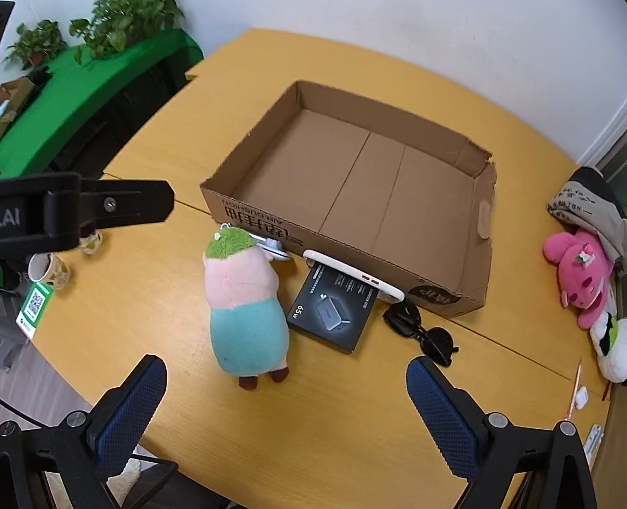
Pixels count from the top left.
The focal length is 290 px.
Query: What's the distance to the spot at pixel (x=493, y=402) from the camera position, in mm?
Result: 351 mm
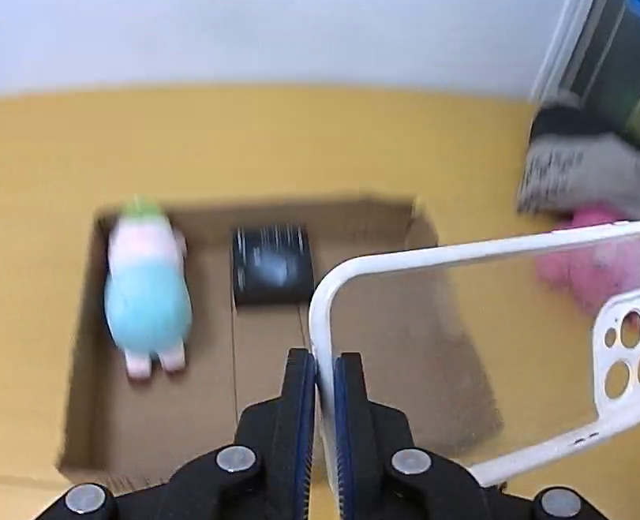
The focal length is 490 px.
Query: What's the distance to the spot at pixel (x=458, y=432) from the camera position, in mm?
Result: 139 mm
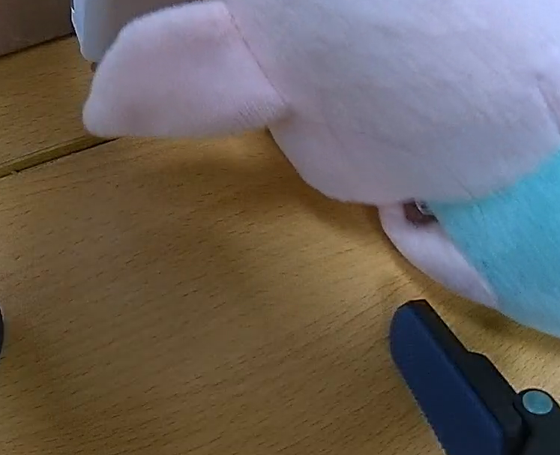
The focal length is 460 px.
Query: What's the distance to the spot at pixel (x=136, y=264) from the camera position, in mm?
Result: 147 mm
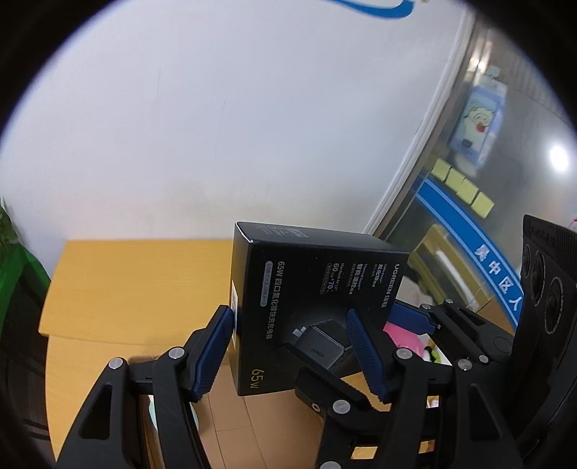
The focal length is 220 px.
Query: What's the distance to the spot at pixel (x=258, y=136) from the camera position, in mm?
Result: 545 mm
